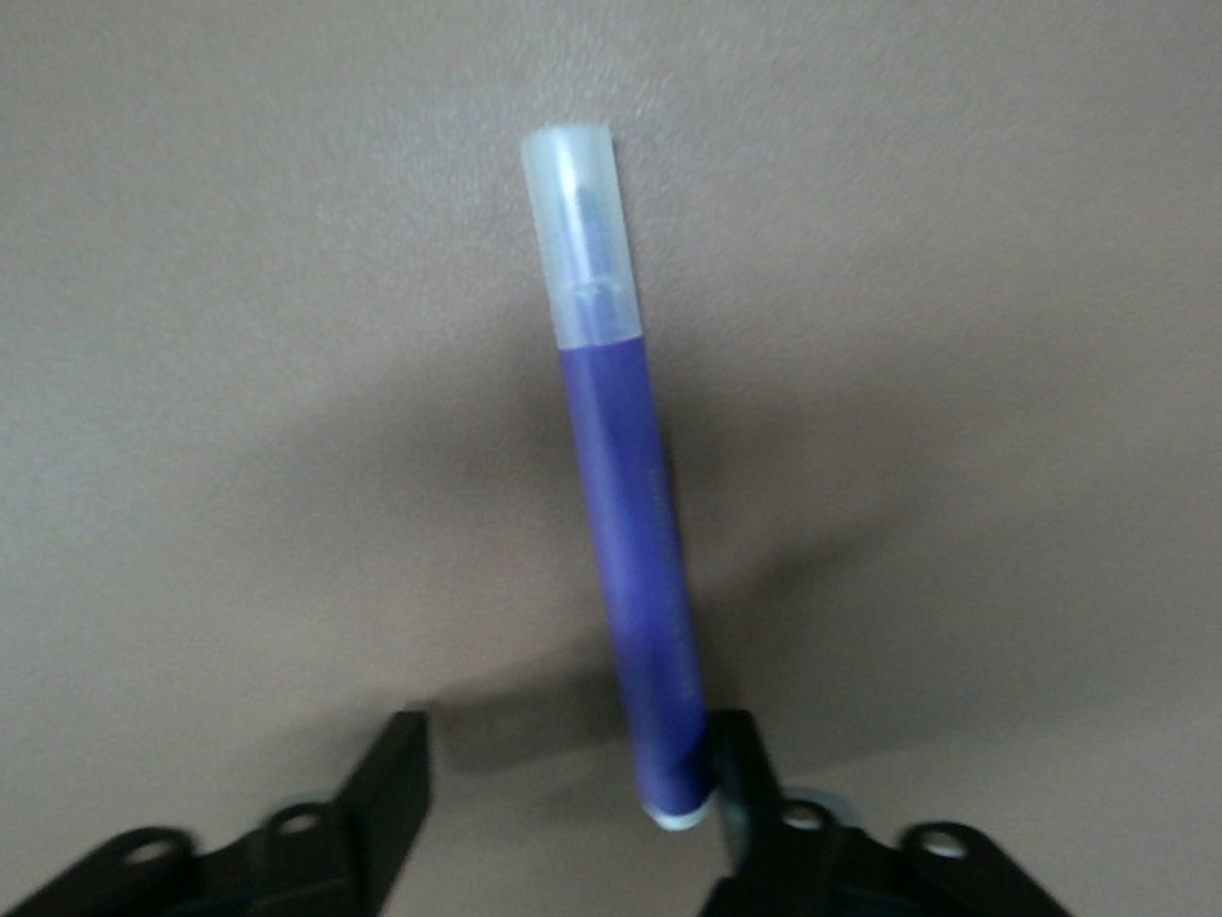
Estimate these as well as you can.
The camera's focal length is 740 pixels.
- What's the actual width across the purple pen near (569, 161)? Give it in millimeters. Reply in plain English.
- About 15 mm across.
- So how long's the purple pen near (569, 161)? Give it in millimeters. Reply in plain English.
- Maybe 130 mm.
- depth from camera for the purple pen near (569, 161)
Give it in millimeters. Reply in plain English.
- Somewhere near 117 mm.
